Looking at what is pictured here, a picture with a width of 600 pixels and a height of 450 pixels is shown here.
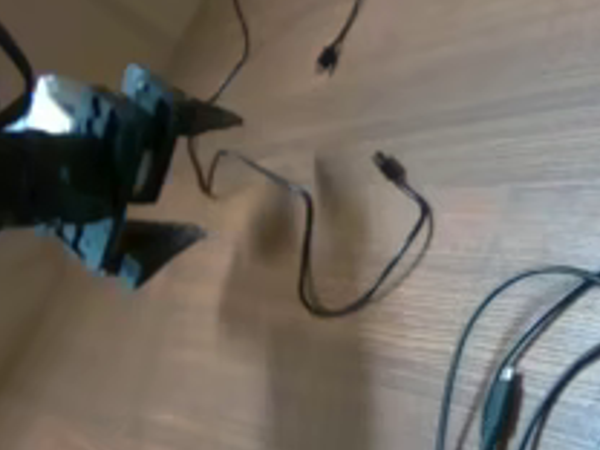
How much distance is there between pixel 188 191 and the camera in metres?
0.838

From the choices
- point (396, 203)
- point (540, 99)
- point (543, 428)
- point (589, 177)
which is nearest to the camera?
point (543, 428)

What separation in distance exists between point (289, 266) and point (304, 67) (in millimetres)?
199

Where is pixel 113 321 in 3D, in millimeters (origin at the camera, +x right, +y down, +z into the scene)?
(-146, 79, 838)

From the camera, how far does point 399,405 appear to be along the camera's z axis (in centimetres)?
48.5

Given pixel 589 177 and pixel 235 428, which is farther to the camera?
pixel 235 428

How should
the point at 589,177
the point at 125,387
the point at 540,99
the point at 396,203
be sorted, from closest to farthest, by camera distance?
the point at 589,177 → the point at 540,99 → the point at 396,203 → the point at 125,387

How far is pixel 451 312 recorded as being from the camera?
0.484 meters

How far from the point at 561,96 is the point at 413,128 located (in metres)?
0.127

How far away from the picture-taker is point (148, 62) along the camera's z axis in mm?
1039

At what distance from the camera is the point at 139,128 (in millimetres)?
584

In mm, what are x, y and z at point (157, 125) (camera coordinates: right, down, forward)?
(-80, -59, 591)

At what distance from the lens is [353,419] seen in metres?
0.512

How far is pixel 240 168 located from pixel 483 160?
29.8cm

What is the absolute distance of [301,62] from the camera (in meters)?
0.780

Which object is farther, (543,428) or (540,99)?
(540,99)

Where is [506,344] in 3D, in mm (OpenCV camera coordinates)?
(98, 57, 438)

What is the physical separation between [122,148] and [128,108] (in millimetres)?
25

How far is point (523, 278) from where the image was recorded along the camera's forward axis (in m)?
0.448

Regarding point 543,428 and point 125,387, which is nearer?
point 543,428

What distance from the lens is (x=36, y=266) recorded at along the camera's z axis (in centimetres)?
99.4

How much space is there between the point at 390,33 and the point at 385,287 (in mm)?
221

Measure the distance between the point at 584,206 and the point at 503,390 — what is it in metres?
0.096
